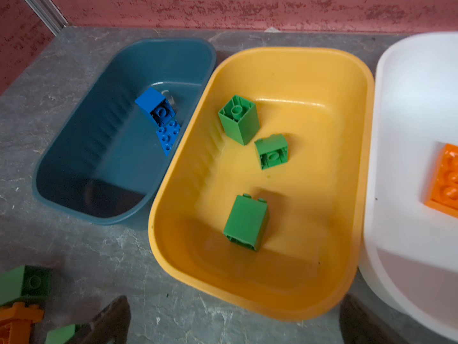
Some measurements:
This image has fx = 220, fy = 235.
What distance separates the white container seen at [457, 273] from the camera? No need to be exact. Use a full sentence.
The range from the camera to the white container seen at [457, 273] is 0.18 m.
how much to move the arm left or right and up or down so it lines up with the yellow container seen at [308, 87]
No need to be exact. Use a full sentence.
The gripper is lined up with the yellow container seen at [308, 87] once it moves 0.10 m right and 0.07 m up.
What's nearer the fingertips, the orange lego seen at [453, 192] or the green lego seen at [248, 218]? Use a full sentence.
When the orange lego seen at [453, 192] and the green lego seen at [248, 218] are compared by distance to the fingertips, the closer is the green lego.
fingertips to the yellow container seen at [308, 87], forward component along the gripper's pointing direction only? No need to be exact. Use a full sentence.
The forward offset of the yellow container seen at [308, 87] from the gripper's fingertips along the gripper's pointing direction is 0.22 m.
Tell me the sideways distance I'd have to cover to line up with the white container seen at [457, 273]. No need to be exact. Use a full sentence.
Taken left-right from the claw, the white container seen at [457, 273] is located 0.19 m right.
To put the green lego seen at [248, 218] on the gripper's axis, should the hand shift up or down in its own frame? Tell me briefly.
It's down.
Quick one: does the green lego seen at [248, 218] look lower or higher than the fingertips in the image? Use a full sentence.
In the image, the green lego seen at [248, 218] appears higher than the fingertips.
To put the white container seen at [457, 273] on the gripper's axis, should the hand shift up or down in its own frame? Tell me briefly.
You'd move down.
